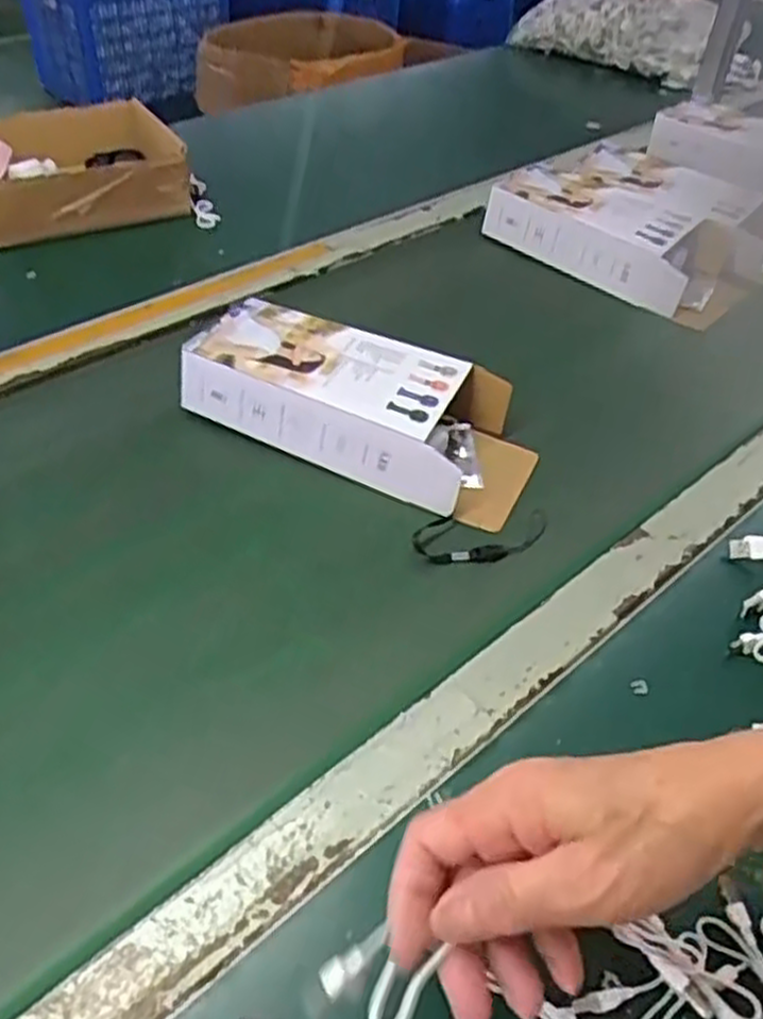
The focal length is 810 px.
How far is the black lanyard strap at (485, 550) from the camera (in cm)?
54.4
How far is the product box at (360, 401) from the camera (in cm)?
60.1
